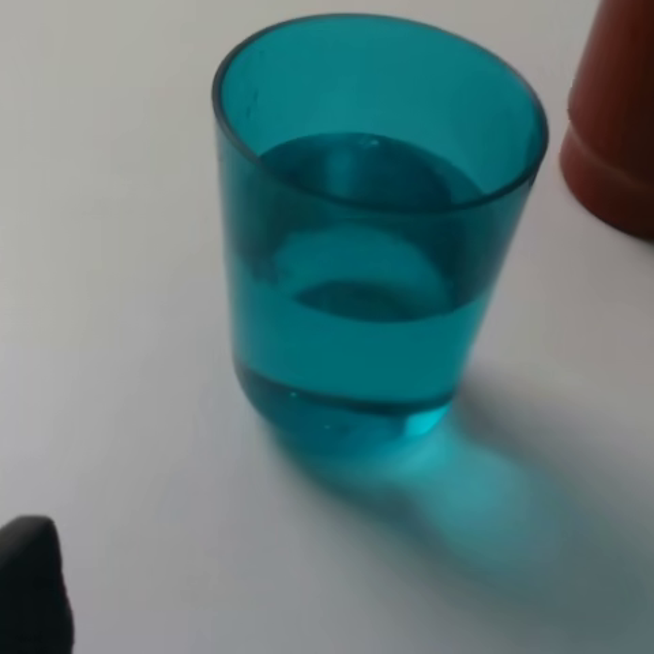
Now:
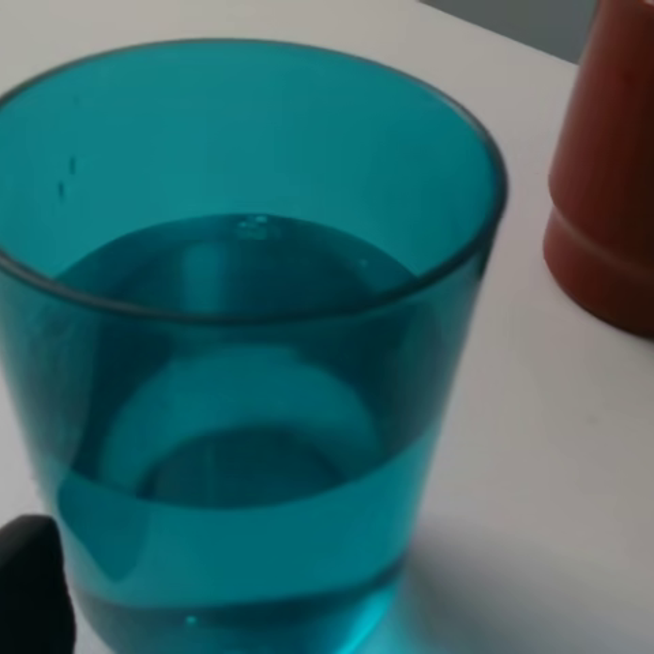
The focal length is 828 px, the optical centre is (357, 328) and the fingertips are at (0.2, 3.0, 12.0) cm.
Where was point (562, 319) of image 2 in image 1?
[574, 222]
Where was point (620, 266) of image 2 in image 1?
[621, 179]
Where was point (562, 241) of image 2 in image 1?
[575, 156]
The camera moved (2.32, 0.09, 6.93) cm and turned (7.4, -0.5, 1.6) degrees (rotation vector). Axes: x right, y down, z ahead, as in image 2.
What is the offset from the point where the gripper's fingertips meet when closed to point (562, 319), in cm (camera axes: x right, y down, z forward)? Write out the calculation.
In image 1: (574, 222)
Lens distortion: small, but the parallax is too slight for a reliable depth
Depth by eye ≈ 24.6 cm
Right of the camera = (x - centre x) · depth / focal length = (562 - 357) · 24.6 / 828 = 6.1 cm
Down from the camera = (y - centre y) · depth / focal length = (319 - 328) · 24.6 / 828 = -0.3 cm
Offset = (right, down, depth) - fingertips = (6.1, -0.3, 24.6) - (0.2, 3.0, 12.0) = (5.9, -3.3, 12.6) cm
Is that point where the fingertips would close? no
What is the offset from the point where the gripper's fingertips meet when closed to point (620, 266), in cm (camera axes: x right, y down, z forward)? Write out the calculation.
In image 1: (621, 179)
Lens distortion: small, but the parallax is too slight for a reliable depth
Depth by eye ≈ 23.4 cm
Right of the camera = (x - centre x) · depth / focal length = (620 - 357) · 23.4 / 828 = 7.4 cm
Down from the camera = (y - centre y) · depth / focal length = (266 - 328) · 23.4 / 828 = -1.8 cm
Offset = (right, down, depth) - fingertips = (7.4, -1.8, 23.4) - (0.2, 3.0, 12.0) = (7.2, -4.8, 11.4) cm
Is that point where the fingertips would close? no
